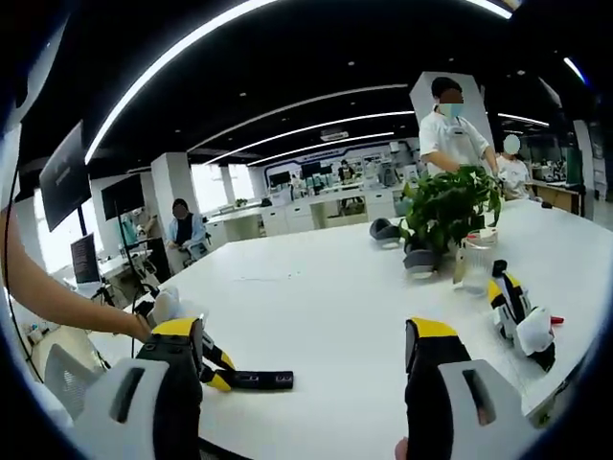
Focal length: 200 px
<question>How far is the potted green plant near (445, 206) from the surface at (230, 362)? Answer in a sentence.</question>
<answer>Taking depth into account, the potted green plant near (445, 206) and the surface at (230, 362) are 64.2 centimeters apart.</answer>
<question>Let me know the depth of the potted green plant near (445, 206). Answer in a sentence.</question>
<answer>Along the camera's viewing axis, the potted green plant near (445, 206) is 46.2 centimeters out.</answer>
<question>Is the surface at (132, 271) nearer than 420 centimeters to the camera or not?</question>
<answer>Yes.</answer>
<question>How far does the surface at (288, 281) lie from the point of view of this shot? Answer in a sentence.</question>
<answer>The range from the camera to the surface at (288, 281) is 69.2 centimeters.</answer>
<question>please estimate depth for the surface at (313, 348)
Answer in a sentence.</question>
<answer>The surface at (313, 348) has a depth from the camera of 36.1 centimeters.</answer>
